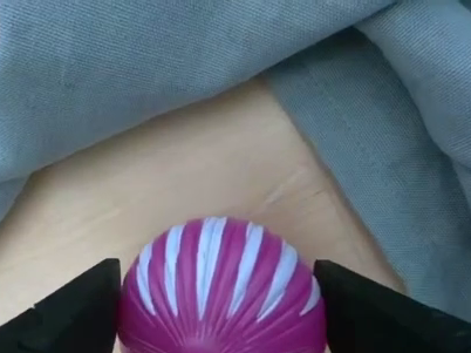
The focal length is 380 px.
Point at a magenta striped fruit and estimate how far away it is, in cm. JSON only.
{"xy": [222, 314], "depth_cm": 7.9}
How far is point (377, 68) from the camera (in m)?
0.097
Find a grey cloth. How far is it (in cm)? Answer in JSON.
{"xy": [416, 87], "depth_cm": 9.0}
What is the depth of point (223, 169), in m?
0.121
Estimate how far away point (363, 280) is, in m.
0.089
